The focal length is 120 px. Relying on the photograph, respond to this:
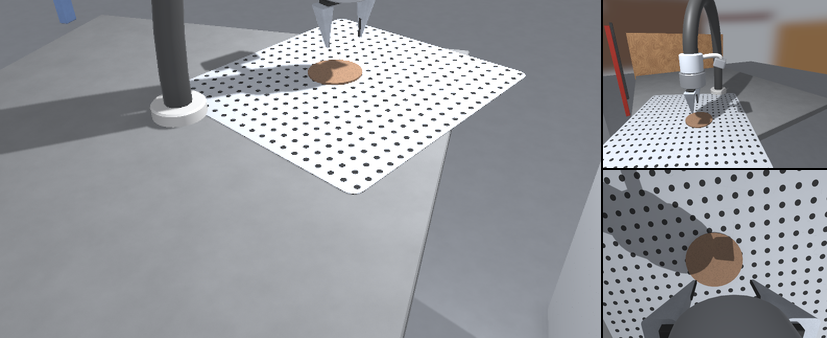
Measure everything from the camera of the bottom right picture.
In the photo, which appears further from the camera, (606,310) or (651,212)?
(606,310)

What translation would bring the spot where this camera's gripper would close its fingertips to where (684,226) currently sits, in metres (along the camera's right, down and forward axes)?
(-0.061, -0.082, 0.036)

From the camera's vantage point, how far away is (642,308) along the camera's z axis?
24.4 centimetres

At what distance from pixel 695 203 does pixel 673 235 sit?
63 millimetres

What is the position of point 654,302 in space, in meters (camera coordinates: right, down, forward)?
(-0.122, 0.098, 0.239)

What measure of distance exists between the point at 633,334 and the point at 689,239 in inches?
10.05

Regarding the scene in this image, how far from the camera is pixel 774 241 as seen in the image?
0.200m

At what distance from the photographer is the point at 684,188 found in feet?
0.587

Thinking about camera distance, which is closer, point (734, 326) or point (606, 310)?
point (734, 326)

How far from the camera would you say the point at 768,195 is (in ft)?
0.589

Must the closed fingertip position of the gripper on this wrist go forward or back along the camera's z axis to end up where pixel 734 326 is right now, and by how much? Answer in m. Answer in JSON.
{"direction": "back", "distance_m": 0.111}

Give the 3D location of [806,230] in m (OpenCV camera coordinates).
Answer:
(0.148, -0.039, 0.193)

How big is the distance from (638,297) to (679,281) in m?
0.090

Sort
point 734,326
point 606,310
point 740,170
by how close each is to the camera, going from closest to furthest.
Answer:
point 734,326 → point 740,170 → point 606,310

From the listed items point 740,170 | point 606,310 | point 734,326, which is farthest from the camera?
point 606,310

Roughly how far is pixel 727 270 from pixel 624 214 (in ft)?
0.627

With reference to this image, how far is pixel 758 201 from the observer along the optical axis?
0.183 m

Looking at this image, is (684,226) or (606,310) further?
(606,310)

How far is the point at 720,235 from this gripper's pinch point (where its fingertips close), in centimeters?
7.6

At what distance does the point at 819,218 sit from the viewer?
7.40 inches

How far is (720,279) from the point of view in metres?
0.217

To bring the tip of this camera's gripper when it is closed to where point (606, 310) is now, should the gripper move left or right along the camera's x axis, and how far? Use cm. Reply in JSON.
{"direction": "left", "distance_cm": 23.5}

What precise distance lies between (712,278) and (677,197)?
14.6cm

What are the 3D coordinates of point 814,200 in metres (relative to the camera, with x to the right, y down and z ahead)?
(0.150, -0.081, 0.181)

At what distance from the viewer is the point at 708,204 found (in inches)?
7.28

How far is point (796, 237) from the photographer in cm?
19.7
